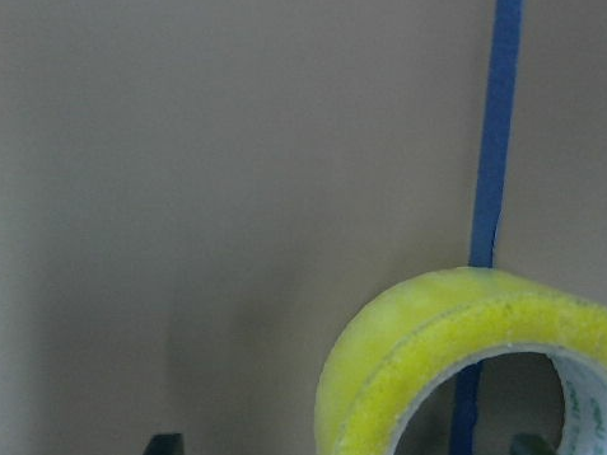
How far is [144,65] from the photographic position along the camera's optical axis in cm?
20.8

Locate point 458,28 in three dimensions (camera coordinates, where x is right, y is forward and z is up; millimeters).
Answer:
(56, 215, 72)

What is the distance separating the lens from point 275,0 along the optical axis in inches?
8.26

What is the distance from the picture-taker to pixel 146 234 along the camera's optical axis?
0.211 m

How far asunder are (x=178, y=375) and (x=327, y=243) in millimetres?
73

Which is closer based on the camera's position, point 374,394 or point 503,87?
point 374,394

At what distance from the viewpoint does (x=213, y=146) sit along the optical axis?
0.211 meters

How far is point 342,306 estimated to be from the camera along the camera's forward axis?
0.715 ft

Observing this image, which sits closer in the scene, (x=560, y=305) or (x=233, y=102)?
(x=560, y=305)

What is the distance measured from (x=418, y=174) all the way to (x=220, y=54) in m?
0.083

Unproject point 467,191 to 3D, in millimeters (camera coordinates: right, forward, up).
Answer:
(60, 218, 13)

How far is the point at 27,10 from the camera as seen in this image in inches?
8.06

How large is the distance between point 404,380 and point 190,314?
8.4 centimetres

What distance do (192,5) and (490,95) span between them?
0.111 meters

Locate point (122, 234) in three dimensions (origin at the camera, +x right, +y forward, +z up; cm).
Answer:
(-6.5, 21.1, -0.3)

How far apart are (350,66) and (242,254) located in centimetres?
7.8

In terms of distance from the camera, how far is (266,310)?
0.216m

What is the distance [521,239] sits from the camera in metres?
0.221

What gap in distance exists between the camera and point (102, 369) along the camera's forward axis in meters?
0.213

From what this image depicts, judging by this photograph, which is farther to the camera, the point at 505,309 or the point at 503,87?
the point at 503,87

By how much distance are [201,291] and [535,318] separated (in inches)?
4.43
